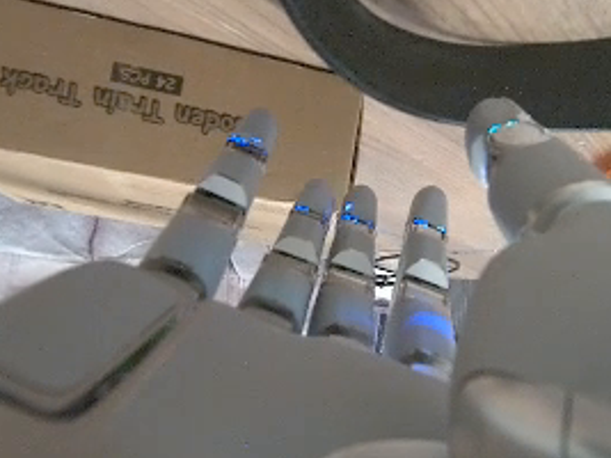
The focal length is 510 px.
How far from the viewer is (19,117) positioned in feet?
0.79

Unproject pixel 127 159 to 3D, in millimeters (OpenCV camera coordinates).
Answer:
(-79, -29, 242)

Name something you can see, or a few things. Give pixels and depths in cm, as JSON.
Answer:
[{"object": "strap", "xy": [589, 56], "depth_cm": 19.2}]

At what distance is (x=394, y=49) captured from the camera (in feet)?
0.64

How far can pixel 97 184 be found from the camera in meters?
0.27

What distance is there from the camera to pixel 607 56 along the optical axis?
0.618ft

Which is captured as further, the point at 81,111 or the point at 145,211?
the point at 145,211

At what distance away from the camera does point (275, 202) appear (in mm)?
244

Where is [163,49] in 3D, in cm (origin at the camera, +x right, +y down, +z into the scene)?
(-6.5, -7.8, 24.9)

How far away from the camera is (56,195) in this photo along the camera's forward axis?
1.041ft

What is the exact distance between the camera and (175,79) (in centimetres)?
24.8

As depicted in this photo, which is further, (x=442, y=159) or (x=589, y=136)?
(x=442, y=159)

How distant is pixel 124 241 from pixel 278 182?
47.9 cm

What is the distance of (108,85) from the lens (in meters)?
0.24

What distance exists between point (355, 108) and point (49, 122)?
0.455 ft

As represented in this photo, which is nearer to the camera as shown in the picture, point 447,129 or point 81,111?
point 81,111

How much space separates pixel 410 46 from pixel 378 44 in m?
0.02
